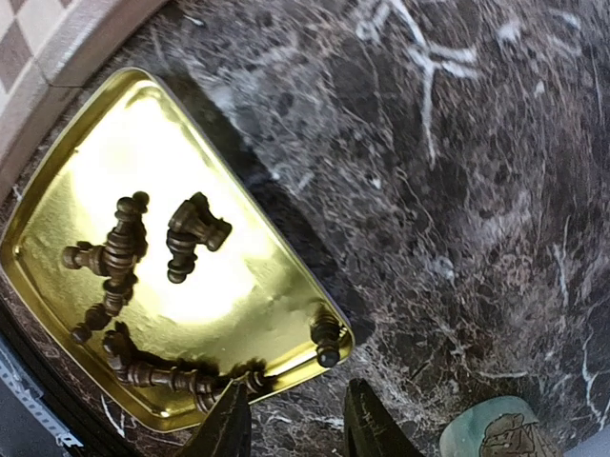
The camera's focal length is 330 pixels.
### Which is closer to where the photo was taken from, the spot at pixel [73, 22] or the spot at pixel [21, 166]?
the spot at pixel [73, 22]

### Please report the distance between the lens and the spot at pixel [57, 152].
0.134 metres

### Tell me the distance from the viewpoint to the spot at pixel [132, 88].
0.129 metres

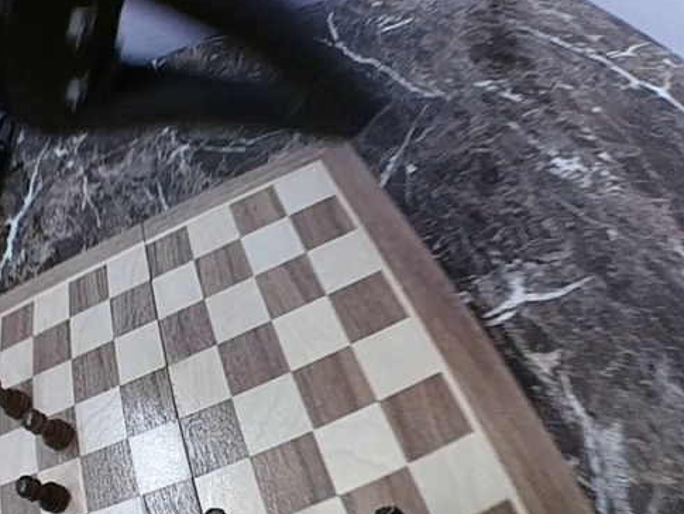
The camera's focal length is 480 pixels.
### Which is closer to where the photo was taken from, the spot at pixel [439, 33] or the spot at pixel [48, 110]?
the spot at pixel [48, 110]

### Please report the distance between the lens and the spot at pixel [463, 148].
0.337 metres

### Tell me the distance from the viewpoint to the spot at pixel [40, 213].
0.373 metres

